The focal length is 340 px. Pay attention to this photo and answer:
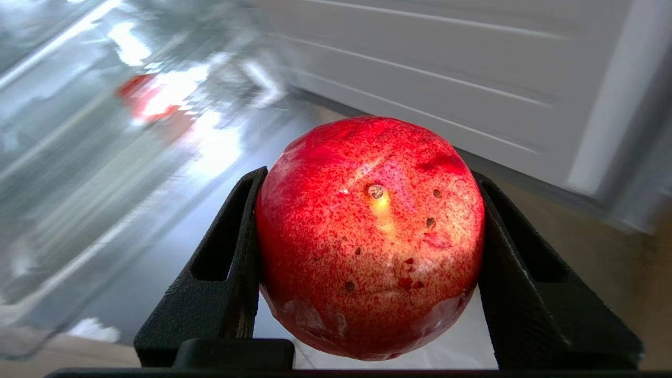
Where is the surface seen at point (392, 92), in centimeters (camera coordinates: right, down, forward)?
(5.2, -9.1, 32.1)

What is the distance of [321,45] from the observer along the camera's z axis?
0.34 meters

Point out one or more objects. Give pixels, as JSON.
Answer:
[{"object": "speckled red fruit", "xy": [370, 235]}]

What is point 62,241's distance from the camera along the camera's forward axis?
1.717 feet

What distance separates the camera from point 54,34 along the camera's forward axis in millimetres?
413

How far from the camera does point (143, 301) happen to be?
0.66 metres

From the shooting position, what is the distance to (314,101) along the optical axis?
17.74 inches

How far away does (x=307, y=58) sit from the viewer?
0.37m

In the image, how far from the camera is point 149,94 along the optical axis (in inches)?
19.98

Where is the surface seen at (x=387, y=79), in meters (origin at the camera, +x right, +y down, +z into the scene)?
(0.046, -0.100, 0.311)

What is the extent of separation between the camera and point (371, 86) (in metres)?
0.34
